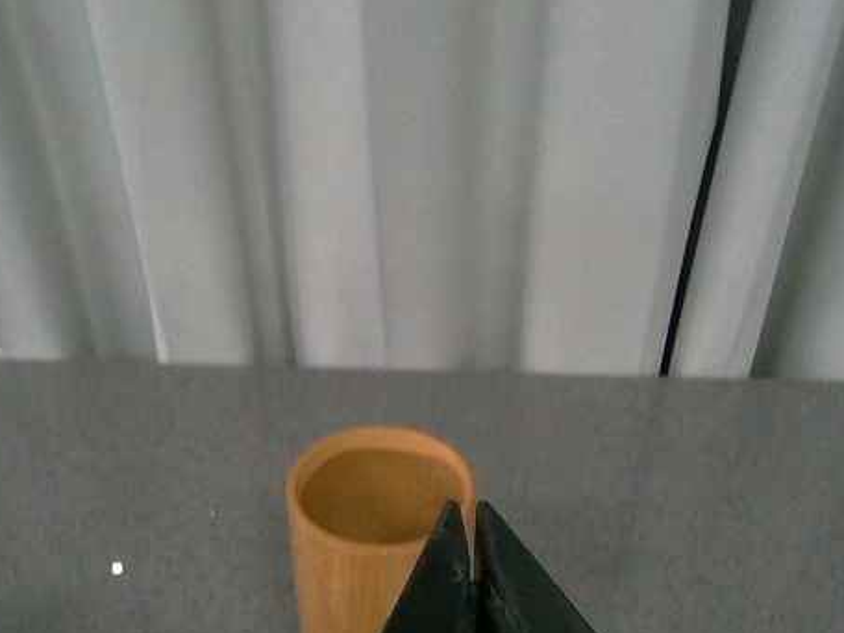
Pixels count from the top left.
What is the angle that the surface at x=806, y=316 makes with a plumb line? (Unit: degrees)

~1 deg

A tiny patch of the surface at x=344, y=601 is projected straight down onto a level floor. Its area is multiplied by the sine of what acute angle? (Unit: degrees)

~1 deg

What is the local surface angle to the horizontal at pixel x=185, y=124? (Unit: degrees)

~88 deg

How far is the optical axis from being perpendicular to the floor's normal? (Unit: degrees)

~28 deg

